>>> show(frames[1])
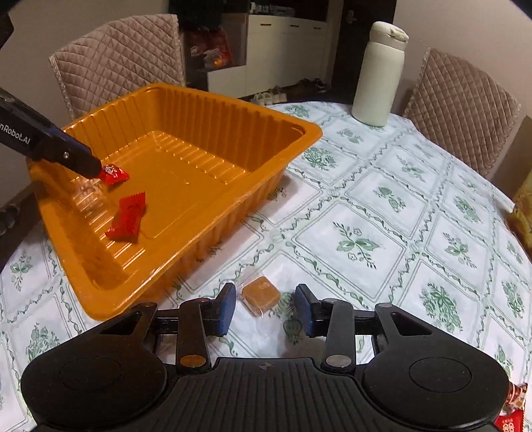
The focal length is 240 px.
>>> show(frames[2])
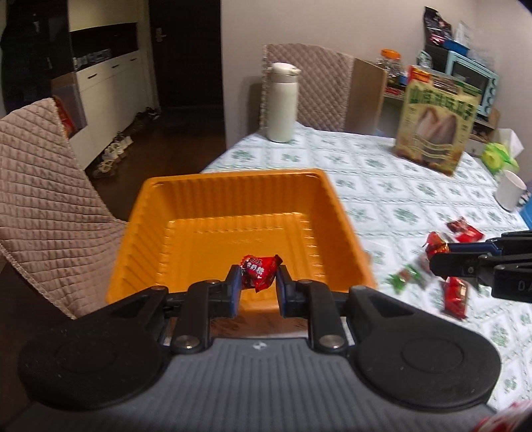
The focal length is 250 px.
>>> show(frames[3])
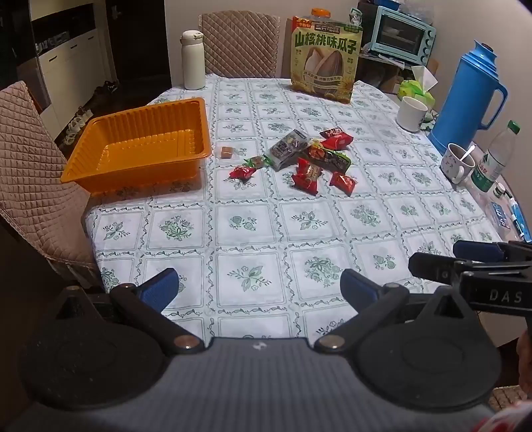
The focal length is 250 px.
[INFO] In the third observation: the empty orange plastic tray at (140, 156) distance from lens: 456 millimetres
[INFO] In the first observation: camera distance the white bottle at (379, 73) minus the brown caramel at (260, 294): 143 millimetres
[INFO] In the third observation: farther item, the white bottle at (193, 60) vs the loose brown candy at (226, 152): The white bottle
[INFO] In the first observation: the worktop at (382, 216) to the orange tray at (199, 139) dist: 222 millimetres
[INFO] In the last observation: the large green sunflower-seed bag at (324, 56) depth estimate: 574 millimetres
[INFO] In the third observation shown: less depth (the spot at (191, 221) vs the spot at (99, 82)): The spot at (191, 221)
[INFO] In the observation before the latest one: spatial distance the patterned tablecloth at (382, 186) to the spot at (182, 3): 2985 millimetres
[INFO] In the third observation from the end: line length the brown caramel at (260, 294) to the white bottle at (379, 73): 371 millimetres
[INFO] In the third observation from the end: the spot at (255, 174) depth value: 154 millimetres
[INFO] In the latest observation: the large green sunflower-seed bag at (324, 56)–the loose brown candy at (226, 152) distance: 414 millimetres
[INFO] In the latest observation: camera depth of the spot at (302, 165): 426 millimetres
